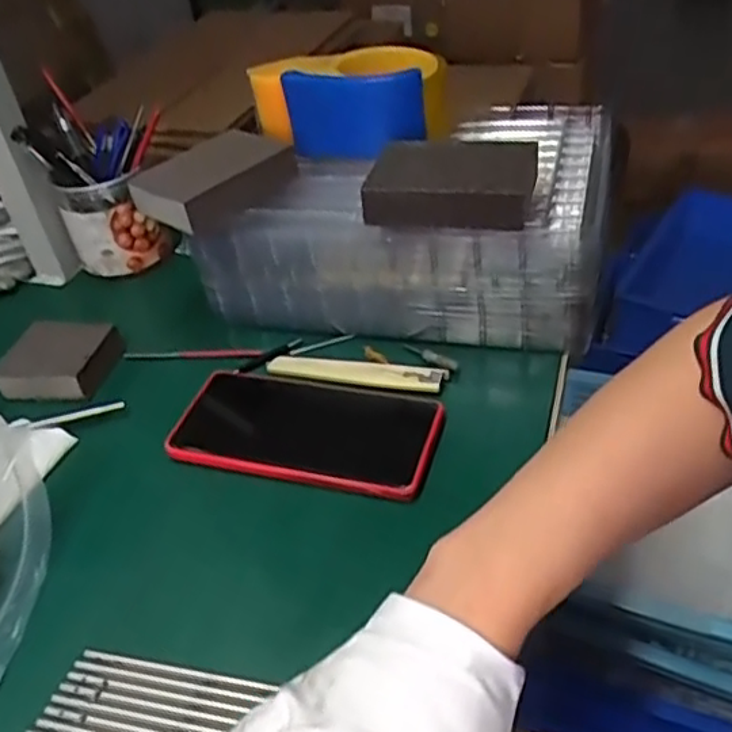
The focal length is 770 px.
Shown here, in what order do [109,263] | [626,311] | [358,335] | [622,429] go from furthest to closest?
[626,311] → [109,263] → [358,335] → [622,429]

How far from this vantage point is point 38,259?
25.64 inches

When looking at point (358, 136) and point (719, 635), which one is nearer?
point (358, 136)

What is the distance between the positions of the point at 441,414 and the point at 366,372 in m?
0.075

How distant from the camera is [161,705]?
0.358m

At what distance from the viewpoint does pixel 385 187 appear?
46.4 cm

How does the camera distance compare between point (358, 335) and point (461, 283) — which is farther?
point (358, 335)

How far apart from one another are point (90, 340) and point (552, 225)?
0.327 metres

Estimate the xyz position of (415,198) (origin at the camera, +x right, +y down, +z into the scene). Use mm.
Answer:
(30, -101, 462)

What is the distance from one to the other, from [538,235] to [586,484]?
19.2 centimetres

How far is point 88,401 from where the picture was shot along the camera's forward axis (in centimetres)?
53.3

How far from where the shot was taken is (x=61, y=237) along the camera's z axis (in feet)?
2.067

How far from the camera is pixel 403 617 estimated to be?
0.323m

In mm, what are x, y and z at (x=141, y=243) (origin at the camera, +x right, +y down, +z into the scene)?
(-186, -101, 635)

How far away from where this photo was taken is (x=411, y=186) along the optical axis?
0.456 meters

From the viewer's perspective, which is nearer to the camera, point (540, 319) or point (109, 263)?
point (540, 319)

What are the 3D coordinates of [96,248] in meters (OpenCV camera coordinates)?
(-0.220, -0.096, 0.627)

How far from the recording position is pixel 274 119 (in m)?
0.563

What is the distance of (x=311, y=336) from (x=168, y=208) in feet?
0.454

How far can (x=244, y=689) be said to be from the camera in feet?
1.178

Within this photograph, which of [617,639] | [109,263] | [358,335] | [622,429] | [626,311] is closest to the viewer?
[622,429]

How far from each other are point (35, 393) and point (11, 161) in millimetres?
185

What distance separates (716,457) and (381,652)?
17.0 cm
